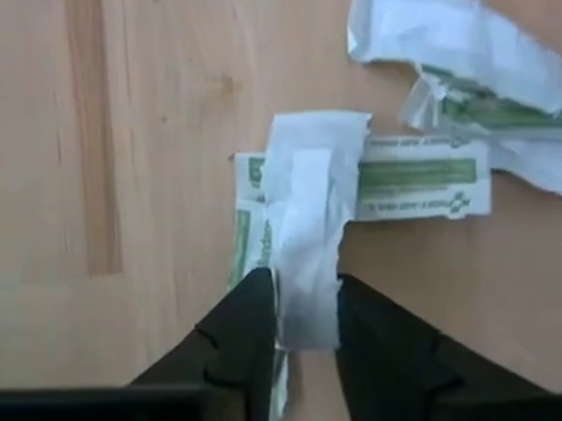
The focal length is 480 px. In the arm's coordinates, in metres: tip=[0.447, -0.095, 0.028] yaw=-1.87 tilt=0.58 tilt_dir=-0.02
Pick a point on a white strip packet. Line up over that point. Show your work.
White strip packet: at (308, 219)
Going straight down, the gripper lands at: (304, 292)
Gap right in the picture ≈ 0.001 m
Gap up in the picture ≈ 0.016 m
Picture right, in the arm's axes = (cos(yaw), sin(yaw)) = (cos(-1.87), sin(-1.87)) = (-0.295, -0.956)
Picture up, in the arm's axes = (-sin(yaw), cos(yaw)) = (0.956, -0.295)
Move = gap right * picture right + gap up * picture up = 0.001 * (-0.295, -0.956) + 0.016 * (0.956, -0.295) = (0.015, -0.006) m
New position = tip + move = (0.447, -0.095) + (0.015, -0.006) = (0.462, -0.101) m
Distance to move = sqrt(0.015^2 + (-0.006)^2) = 0.016 m
Lined up to begin with (within 0.02 m)? 0.016 < 0.02, so yes
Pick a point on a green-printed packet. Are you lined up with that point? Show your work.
Green-printed packet: at (420, 182)
Going straight down, the gripper lands at: (304, 292)
Gap right in the picture ≈ 0.027 m
Gap up in the picture ≈ 0.025 m
Picture right, in the arm's axes = (cos(yaw), sin(yaw)) = (cos(-1.87), sin(-1.87)) = (-0.295, -0.956)
Picture up, in the arm's axes = (-sin(yaw), cos(yaw)) = (0.956, -0.295)
Move = gap right * picture right + gap up * picture up = 0.027 * (-0.295, -0.956) + 0.025 * (0.956, -0.295) = (0.016, -0.033) m
New position = tip + move = (0.447, -0.095) + (0.016, -0.033) = (0.463, -0.128) m
Distance to move = sqrt(0.016^2 + (-0.033)^2) = 0.037 m
Lined up (within 0.02 m)? 0.037 >= 0.02, so no
